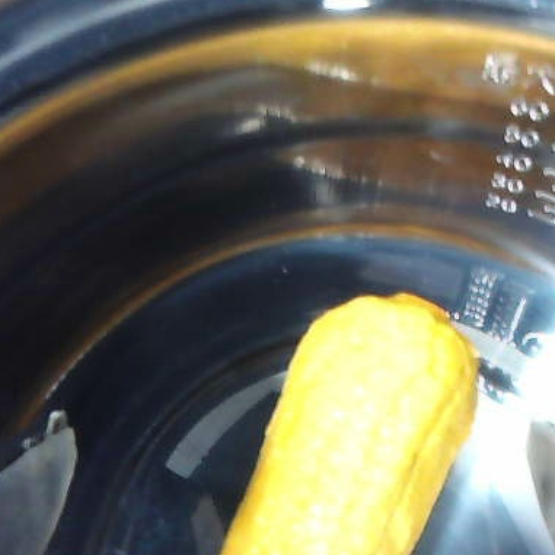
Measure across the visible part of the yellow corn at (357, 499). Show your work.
True span ≈ 3.5 cm
Edge pixels: (258, 461), (422, 524)
Apparent span = √((422 − 258)² + (524 − 461)²) = 176 px
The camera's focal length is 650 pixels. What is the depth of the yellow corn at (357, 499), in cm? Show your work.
Distance = focal length × true span / apparent span = 650 × 3.5 / 176 = 12.9 cm
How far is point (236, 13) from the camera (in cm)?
12.4
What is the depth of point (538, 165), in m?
0.139
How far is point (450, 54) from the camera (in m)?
0.125
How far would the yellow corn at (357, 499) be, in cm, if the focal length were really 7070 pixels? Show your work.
Distance = focal length × true span / apparent span = 7070 × 3.5 / 176 = 140.6 cm
